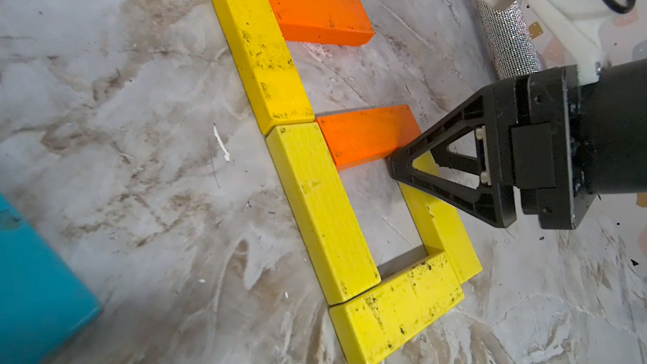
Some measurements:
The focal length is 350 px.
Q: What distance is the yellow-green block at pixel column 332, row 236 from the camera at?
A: About 0.172 meters
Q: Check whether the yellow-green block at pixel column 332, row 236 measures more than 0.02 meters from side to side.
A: Yes
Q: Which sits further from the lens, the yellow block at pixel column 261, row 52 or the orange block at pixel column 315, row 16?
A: The orange block
